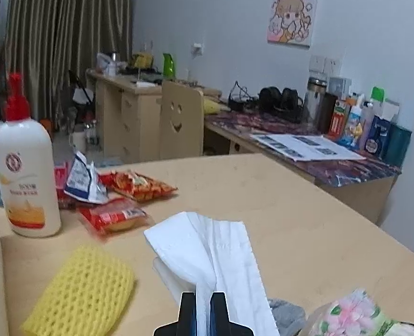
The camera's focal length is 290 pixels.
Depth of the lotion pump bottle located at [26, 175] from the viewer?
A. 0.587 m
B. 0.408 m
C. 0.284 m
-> C
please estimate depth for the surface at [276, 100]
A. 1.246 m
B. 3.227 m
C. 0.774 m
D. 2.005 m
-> A
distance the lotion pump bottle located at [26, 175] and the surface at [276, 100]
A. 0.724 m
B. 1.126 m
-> B
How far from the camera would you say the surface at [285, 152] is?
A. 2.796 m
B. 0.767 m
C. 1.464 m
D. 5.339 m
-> B
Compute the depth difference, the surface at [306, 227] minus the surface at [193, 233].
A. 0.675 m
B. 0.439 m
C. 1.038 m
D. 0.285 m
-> D
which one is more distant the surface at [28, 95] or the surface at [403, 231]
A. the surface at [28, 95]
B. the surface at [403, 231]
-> A
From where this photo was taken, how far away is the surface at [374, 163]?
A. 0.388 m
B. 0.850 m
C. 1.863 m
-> B
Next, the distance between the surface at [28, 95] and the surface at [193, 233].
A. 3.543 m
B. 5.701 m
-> A
